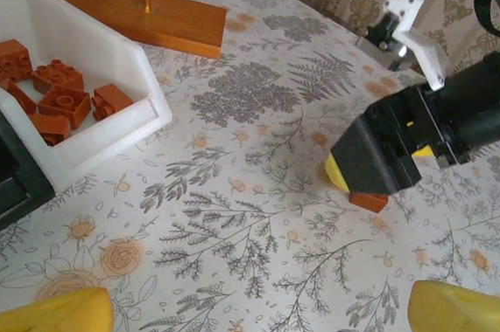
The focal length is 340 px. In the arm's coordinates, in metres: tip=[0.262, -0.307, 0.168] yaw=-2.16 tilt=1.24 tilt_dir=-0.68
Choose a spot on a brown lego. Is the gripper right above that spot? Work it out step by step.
Brown lego: pixel (8, 56)
Spot straight below the gripper: below the picture
Offset right in the picture ≈ -0.206 m
Offset up in the picture ≈ 0.250 m
Picture right, in the arm's axes = (cos(yaw), sin(yaw)) = (cos(-2.16), sin(-2.16)) = (-0.556, -0.831)
Picture up, in the arm's axes = (-sin(yaw), cos(yaw)) = (0.831, -0.556)
Move = offset right × picture right + offset up × picture up = -0.206 × (-0.556, -0.831) + 0.250 × (0.831, -0.556) = (0.322, 0.032) m
Target = tip + move = (0.262, -0.307) + (0.322, 0.032) = (0.584, -0.275) m
Length of the move = √(0.322² + 0.032²) = 0.324 m
Lined up (within 0.02 m)? 0.324 ≥ 0.02, so no
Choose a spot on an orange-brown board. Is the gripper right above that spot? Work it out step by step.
Orange-brown board: pixel (181, 24)
Spot straight below the gripper: below the picture
Offset right in the picture ≈ -0.075 m
Offset up in the picture ≈ 0.419 m
Picture right, in the arm's axes = (cos(yaw), sin(yaw)) = (cos(-2.16), sin(-2.16)) = (-0.556, -0.831)
Picture up, in the arm's axes = (-sin(yaw), cos(yaw)) = (0.831, -0.556)
Move = offset right × picture right + offset up × picture up = -0.075 × (-0.556, -0.831) + 0.419 × (0.831, -0.556) = (0.390, -0.171) m
Target = tip + move = (0.262, -0.307) + (0.390, -0.171) = (0.652, -0.478) m
Length of the move = √(0.390² + (-0.171)²) = 0.426 m
Lined up (within 0.02 m)? 0.426 ≥ 0.02, so no
